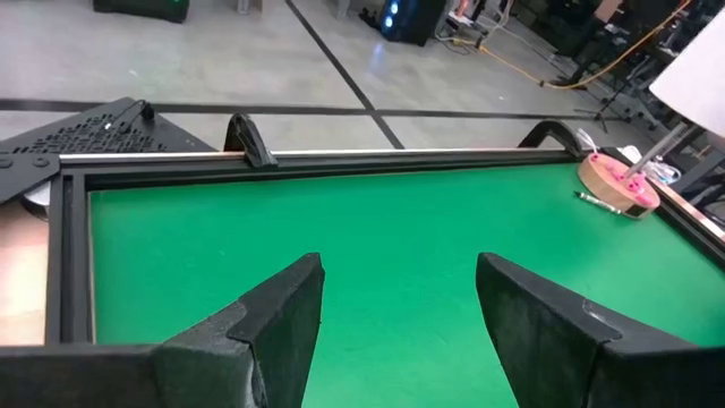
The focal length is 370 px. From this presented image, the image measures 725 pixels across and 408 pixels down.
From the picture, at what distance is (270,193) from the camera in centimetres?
31.1

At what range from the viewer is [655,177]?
0.68 metres

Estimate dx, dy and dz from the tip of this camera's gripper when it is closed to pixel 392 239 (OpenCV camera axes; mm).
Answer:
(14, 11, 224)

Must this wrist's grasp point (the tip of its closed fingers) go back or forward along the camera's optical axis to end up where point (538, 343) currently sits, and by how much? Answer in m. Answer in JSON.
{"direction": "back", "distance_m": 0.035}

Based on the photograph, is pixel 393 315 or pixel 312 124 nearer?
pixel 393 315

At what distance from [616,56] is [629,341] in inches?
118.49

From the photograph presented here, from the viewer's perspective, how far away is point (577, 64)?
2607 millimetres

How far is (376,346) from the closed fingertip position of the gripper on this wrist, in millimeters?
165

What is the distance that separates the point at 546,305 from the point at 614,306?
0.41 meters

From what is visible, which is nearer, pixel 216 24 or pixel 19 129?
pixel 19 129

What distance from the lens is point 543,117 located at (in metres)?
2.07

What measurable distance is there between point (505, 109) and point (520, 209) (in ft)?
5.40

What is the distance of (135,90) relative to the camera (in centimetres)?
97.9

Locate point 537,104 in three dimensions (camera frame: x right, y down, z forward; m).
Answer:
(1.026, -0.606, 2.179)

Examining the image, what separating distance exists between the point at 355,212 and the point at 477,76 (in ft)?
6.68

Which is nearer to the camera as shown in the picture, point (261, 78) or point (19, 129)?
point (19, 129)

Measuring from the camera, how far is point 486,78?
2152 mm

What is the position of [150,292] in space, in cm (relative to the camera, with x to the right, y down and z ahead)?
(-12.8, 5.1, 21.6)

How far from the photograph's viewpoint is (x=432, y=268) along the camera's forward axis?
330 millimetres

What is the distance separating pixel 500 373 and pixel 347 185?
207mm

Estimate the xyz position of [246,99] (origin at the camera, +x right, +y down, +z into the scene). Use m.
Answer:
(-0.371, -0.333, 1.139)

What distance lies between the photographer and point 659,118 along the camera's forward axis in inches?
101.03

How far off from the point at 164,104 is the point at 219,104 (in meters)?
0.14

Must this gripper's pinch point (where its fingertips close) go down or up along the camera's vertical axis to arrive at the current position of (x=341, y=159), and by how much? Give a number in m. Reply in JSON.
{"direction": "up", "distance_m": 0.065}

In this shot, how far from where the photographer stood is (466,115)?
169.6 centimetres

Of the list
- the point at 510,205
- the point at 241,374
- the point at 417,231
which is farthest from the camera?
the point at 510,205

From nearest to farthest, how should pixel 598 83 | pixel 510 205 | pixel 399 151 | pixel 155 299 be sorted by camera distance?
pixel 155 299 → pixel 399 151 → pixel 510 205 → pixel 598 83
